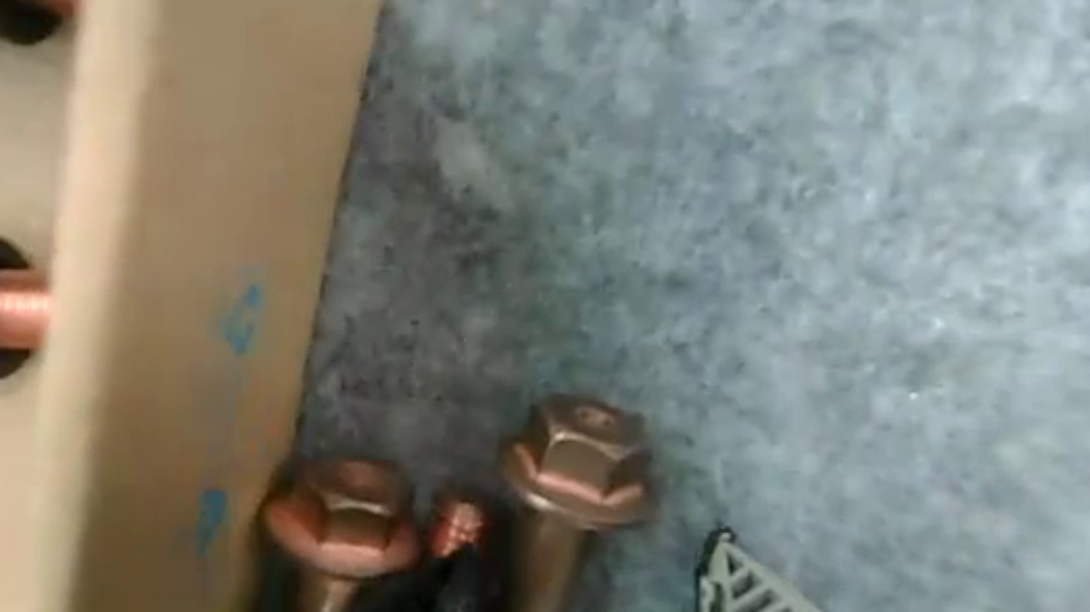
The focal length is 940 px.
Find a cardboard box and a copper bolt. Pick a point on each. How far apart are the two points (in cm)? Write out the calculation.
Cardboard box: at (59, 510), depth ≈ 7.6 cm
Copper bolt: at (343, 521), depth ≈ 11.3 cm
Difference in the image plane ≈ 1.6 cm
Depth difference = 11.3 − 7.6 = 3.7 cm
Distance = √(difference in the image plane² + depth difference²) = √(1.6² + 3.7²) = 4.0 cm
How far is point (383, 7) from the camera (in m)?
0.111
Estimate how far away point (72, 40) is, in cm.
11.5
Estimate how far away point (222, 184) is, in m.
0.083
